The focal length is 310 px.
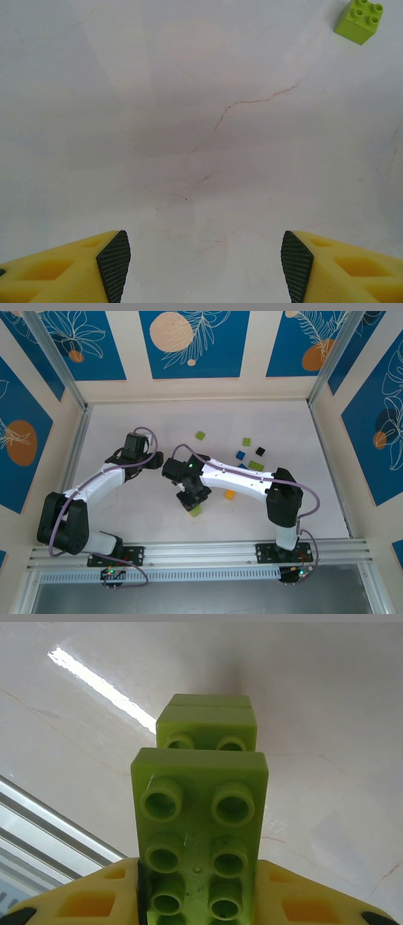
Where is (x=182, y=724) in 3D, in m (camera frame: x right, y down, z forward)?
(-0.006, -0.016, 0.099)

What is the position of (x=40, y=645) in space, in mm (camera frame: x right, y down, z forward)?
(-86, -69, 158)

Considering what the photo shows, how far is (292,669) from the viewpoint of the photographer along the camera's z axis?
0.157 meters

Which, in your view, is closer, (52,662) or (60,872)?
(52,662)

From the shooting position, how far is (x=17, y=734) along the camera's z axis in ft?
0.603

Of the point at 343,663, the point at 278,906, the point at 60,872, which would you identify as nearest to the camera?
the point at 278,906

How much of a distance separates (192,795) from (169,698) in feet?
0.346

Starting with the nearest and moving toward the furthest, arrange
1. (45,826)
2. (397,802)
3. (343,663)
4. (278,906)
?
1. (278,906)
2. (343,663)
3. (397,802)
4. (45,826)

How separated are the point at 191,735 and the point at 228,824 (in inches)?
1.49

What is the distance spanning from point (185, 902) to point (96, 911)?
27 mm

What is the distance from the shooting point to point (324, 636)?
14.9 centimetres

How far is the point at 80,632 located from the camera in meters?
0.154

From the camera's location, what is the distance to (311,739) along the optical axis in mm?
174

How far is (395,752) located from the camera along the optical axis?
17.5 centimetres

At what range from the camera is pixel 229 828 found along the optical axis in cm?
7.8

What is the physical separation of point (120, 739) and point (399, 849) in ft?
0.639

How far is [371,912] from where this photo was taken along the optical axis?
0.064 m

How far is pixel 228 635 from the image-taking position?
151 millimetres

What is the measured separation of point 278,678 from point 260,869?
109mm

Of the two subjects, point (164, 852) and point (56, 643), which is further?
point (56, 643)

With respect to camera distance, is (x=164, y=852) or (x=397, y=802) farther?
(x=397, y=802)

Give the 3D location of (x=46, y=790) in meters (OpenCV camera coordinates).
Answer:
(-0.104, 0.012, 0.202)
